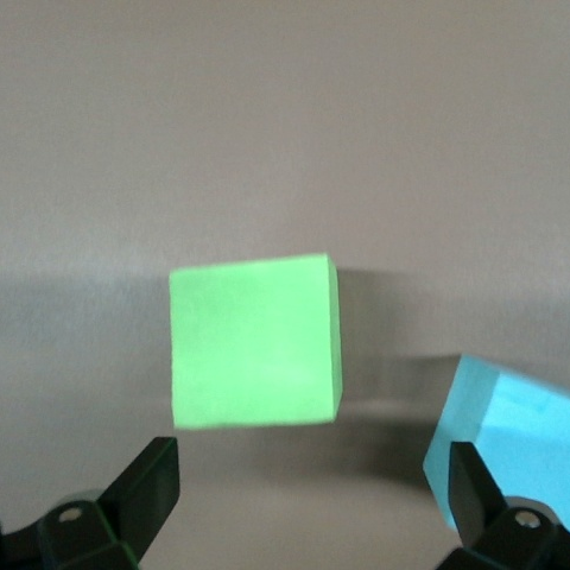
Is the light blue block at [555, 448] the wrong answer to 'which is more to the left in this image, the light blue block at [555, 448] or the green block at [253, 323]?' yes
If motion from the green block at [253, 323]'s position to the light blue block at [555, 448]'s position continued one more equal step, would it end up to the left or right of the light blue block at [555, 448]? right
